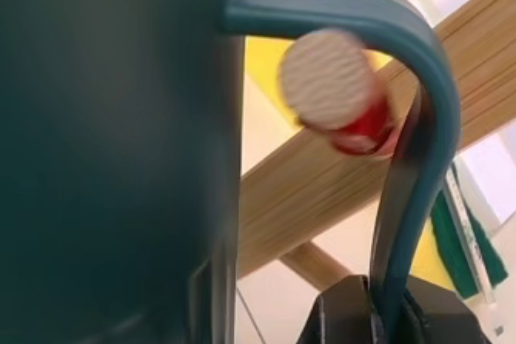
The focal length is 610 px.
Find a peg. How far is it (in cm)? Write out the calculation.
Position in the image: (327, 82)
Opposite edges: (296, 120), (381, 77)
Size in the image = sqrt((381 - 296)^2 + (120 - 77)^2) = 95 px
Actual size: about 1.1 cm
Depth = focal length * actual size / size in the image = 610 * 1.1 / 95 = 7.1 cm
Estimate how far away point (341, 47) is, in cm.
6.7
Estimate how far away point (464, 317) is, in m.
0.077
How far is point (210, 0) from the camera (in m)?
0.067
